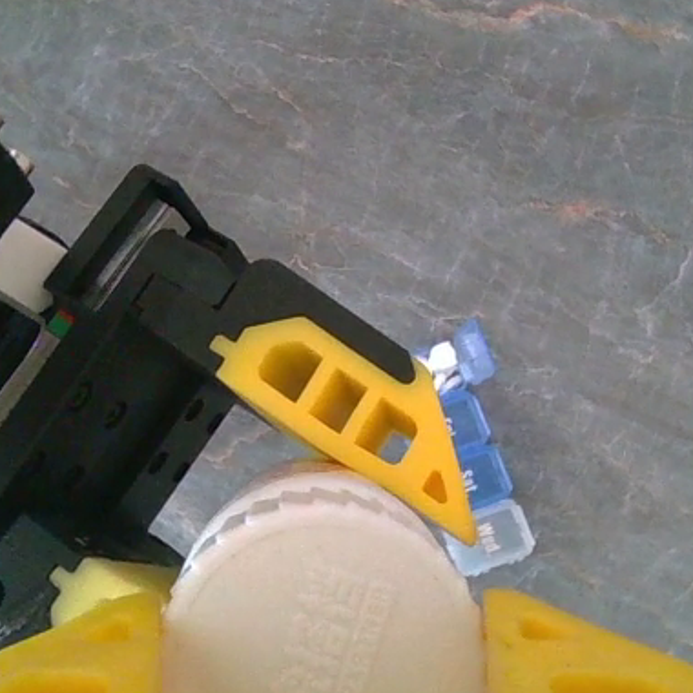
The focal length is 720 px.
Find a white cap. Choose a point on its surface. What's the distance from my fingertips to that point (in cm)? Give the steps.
Where the fingertips would meet: pixel (333, 632), depth ≈ 9.3 cm
White cap: pixel (325, 651), depth ≈ 8.2 cm
Ahead = object depth - fingertip depth = 8.2 - 9.3 = -1.1 cm
Right of the fingertips ≈ -0.1 cm
Down from the fingertips ≈ -0.2 cm
Total distance = √(ahead² + right² + down²) = √((-1.1)² + (-0.1)² + (-0.2)²) = 1.1 cm
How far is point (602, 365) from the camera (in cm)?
36.4
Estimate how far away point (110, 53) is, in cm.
44.7
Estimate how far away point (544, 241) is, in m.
0.375
